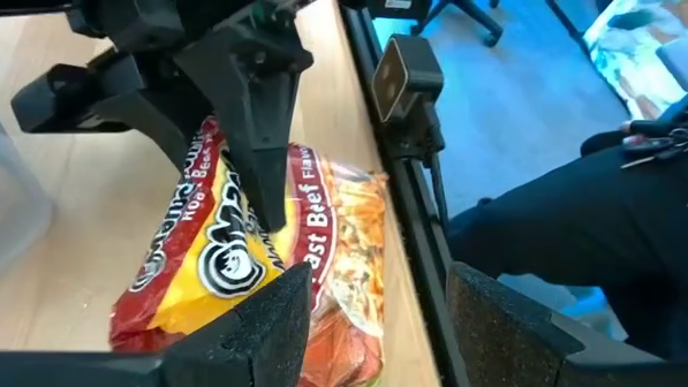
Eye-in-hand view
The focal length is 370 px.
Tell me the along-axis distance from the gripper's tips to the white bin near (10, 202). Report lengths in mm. Ignoring sideways offset, the white bin is ahead of the fingertips along the approach axis by 79 millimeters.
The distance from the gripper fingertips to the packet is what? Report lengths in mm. The packet lies roughly 50 millimeters from the fingertips.
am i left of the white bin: no
